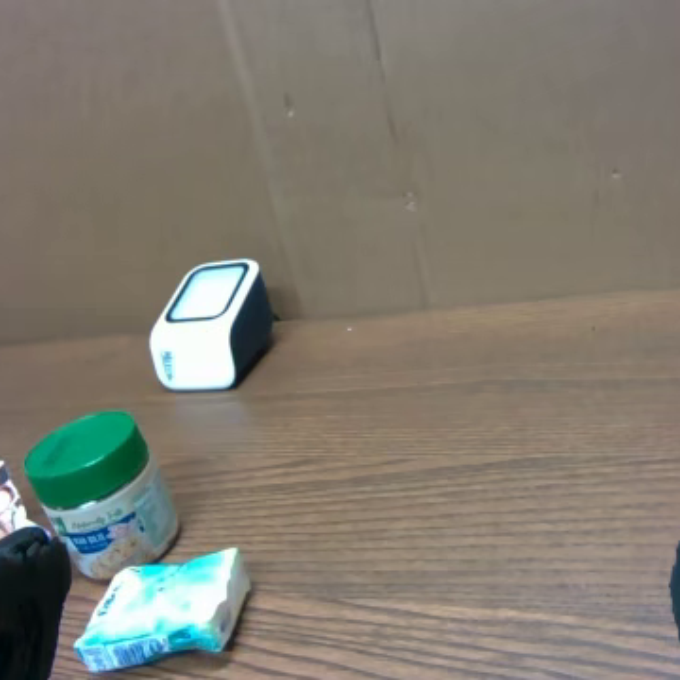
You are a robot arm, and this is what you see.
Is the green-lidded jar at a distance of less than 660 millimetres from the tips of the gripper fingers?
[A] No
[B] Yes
[B]

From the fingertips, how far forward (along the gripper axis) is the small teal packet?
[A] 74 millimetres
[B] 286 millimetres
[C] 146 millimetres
[C]

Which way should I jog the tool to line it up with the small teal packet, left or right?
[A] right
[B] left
[B]

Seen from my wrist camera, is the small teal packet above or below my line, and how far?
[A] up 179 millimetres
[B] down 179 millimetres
[B]

